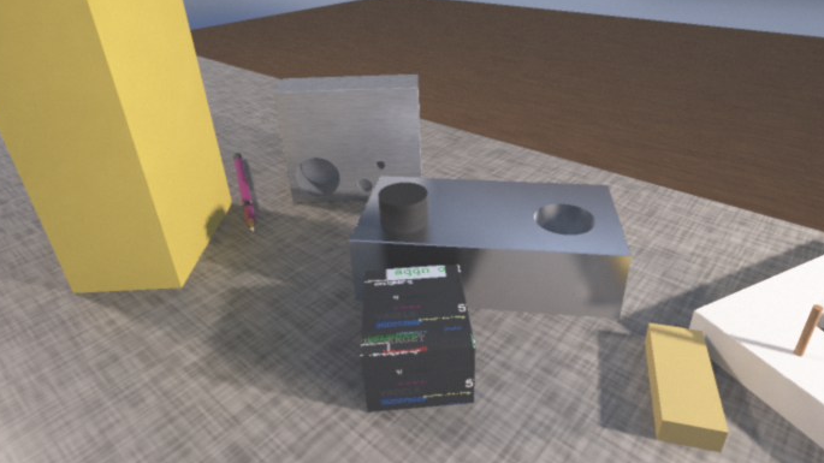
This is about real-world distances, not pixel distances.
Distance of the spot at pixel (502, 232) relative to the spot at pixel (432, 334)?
8 cm
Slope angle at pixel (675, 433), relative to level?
90 degrees
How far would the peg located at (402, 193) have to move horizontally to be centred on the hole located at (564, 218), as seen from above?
10 cm
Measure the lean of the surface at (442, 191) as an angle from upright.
90 degrees
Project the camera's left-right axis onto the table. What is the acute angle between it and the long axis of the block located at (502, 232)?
10 degrees
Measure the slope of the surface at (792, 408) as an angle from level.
90 degrees
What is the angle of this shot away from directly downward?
57 degrees
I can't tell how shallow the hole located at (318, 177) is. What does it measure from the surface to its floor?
2 cm
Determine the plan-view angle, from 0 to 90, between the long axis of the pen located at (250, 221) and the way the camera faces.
19 degrees
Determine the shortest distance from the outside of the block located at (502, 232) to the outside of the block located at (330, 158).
4 cm
